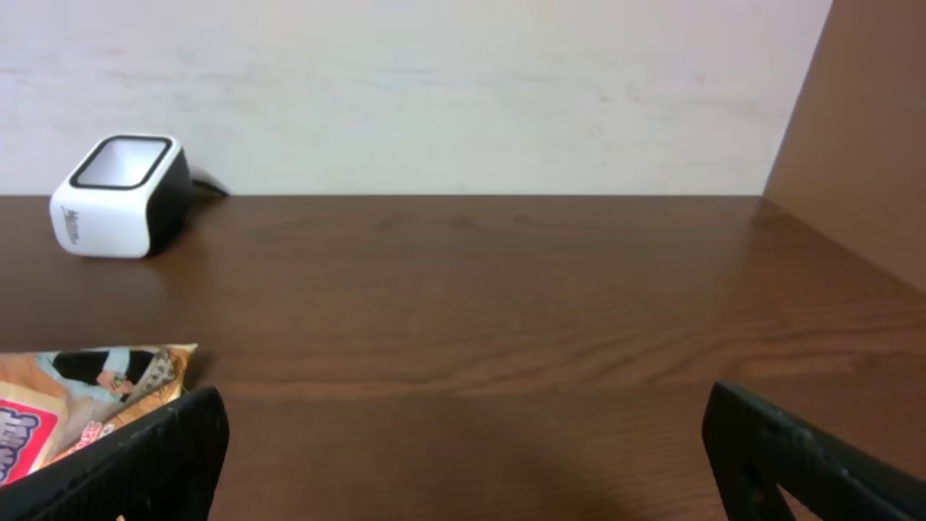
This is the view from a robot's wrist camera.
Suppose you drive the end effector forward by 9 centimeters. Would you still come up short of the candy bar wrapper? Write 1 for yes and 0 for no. 1
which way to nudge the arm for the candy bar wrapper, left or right left
